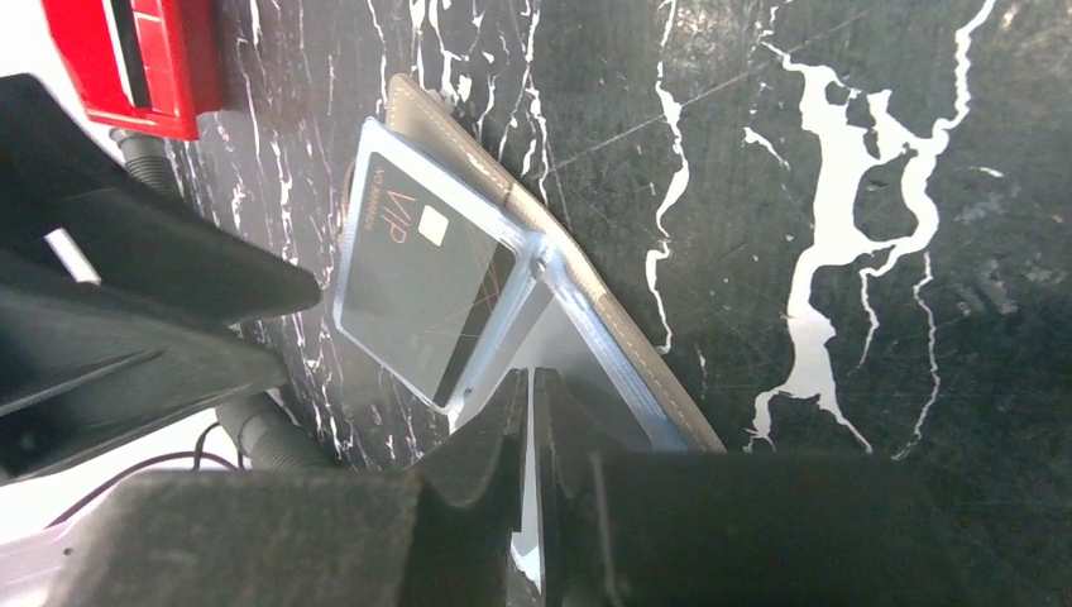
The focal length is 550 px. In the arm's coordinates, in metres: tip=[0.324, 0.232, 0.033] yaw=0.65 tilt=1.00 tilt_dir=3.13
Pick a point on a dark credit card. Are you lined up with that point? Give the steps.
Dark credit card: pixel (425, 285)
Where the gripper would land if it went straight down: (580, 361)
Offset right in the image ≈ -0.047 m
Offset up in the image ≈ 0.017 m
Image right, in the arm's axes = (cos(yaw), sin(yaw)) = (cos(0.65), sin(0.65)) = (0.796, 0.605)
Image up, in the arm's axes = (-sin(yaw), cos(yaw)) = (-0.605, 0.796)
Move = offset right × image right + offset up × image up = -0.047 × (0.796, 0.605) + 0.017 × (-0.605, 0.796) = (-0.048, -0.015) m
New position = tip + move = (0.324, 0.232) + (-0.048, -0.015) = (0.276, 0.217) m
Length of the move = √((-0.048)² + (-0.015)²) = 0.050 m
Lined up (within 0.02 m)? 0.050 ≥ 0.02, so no
